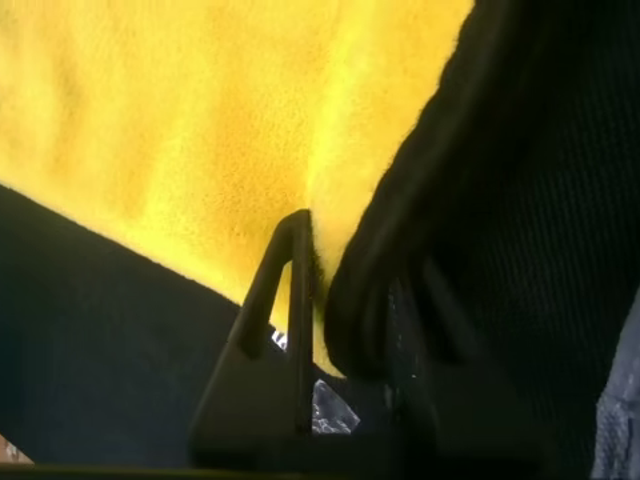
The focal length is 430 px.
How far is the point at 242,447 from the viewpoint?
2.74 inches

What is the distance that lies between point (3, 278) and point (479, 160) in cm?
26.1

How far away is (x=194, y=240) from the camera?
0.166m

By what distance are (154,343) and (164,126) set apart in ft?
0.325

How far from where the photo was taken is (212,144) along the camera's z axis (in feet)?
0.522

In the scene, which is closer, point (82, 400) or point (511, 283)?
point (511, 283)

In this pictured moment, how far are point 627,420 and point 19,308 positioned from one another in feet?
0.933

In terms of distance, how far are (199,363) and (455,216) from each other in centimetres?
12.6

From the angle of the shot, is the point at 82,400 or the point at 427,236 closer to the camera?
the point at 427,236

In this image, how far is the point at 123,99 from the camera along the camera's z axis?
17.5 cm

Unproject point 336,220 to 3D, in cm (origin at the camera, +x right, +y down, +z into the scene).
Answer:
(0.5, -0.6, 13.6)

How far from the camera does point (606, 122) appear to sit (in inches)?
4.34

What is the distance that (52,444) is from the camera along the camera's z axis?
256mm

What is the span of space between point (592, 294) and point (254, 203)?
0.108 m

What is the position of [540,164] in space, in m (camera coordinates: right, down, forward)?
(0.059, -0.020, 0.118)

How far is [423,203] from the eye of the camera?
12.5 centimetres

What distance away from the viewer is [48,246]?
0.714ft

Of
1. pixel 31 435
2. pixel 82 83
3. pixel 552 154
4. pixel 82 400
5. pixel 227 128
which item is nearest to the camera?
pixel 552 154

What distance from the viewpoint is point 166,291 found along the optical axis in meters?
0.188

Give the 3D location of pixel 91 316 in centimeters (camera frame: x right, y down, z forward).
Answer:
(-11.6, 3.9, 21.4)

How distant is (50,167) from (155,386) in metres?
0.115

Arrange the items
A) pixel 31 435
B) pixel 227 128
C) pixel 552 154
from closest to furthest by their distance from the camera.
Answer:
pixel 552 154
pixel 227 128
pixel 31 435
